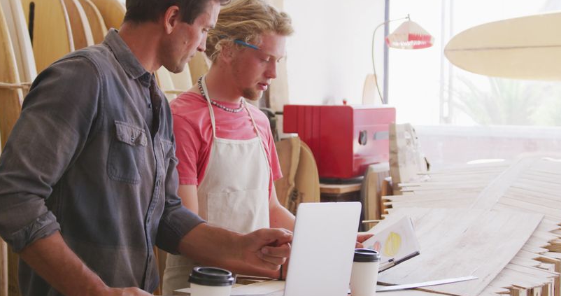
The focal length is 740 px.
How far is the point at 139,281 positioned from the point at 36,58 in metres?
1.55

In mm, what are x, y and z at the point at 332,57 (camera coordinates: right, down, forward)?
(487, -845, 6911)

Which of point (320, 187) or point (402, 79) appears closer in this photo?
point (320, 187)

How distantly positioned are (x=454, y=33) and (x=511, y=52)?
3707 mm

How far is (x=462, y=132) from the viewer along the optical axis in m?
8.06

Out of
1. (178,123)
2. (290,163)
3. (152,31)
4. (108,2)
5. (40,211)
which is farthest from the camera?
(290,163)

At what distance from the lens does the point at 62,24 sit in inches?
109

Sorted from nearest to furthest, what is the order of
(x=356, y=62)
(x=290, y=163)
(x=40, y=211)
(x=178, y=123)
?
(x=40, y=211)
(x=178, y=123)
(x=290, y=163)
(x=356, y=62)

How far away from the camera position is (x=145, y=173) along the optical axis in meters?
1.65

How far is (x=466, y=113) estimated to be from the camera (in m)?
8.10

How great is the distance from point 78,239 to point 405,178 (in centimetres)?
328

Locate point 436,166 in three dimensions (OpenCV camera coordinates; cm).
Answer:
(168, 19, 803)

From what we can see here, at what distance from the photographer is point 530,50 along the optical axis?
4.07 m

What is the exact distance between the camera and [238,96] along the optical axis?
217cm

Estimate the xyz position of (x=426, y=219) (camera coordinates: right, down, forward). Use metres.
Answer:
(0.46, 0.23, 2.37)

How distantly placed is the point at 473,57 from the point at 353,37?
3079mm

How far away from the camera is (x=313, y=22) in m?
6.47

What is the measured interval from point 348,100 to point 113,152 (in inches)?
237

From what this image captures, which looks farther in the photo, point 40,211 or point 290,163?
point 290,163

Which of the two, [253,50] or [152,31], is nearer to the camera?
[152,31]

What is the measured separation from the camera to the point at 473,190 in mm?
2727

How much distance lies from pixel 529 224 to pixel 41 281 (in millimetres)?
1442

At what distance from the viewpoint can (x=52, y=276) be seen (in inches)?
56.0
